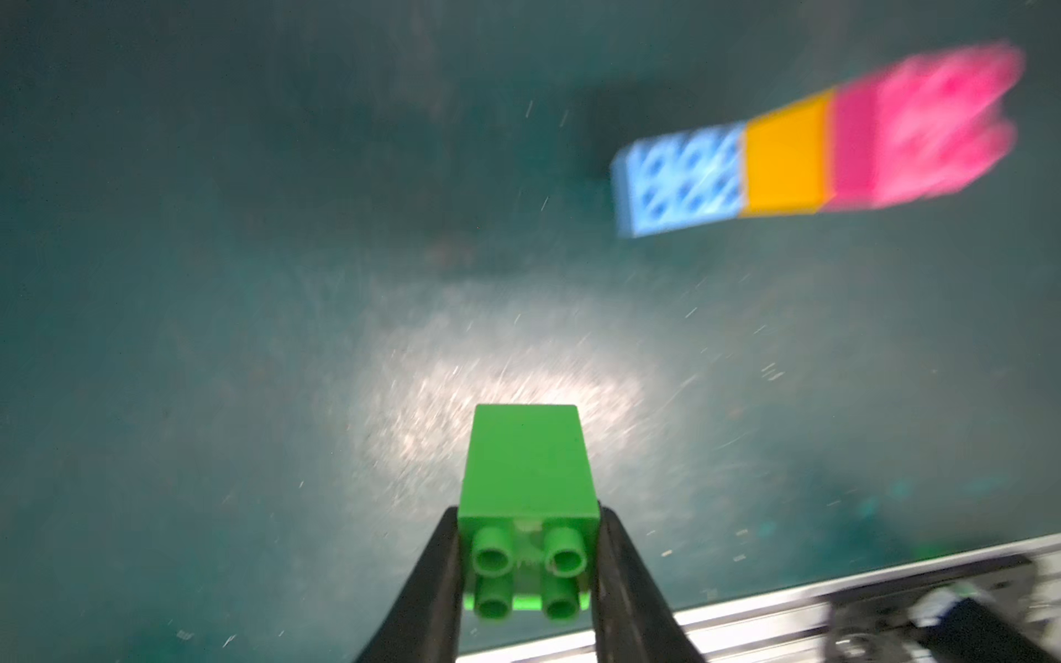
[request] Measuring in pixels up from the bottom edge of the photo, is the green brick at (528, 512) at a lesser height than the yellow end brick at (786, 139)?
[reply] yes
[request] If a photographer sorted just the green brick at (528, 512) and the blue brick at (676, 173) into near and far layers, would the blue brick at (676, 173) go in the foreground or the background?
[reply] the background
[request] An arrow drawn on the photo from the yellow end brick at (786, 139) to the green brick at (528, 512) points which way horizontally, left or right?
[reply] left
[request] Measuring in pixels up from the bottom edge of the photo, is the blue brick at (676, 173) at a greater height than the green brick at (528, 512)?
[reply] yes
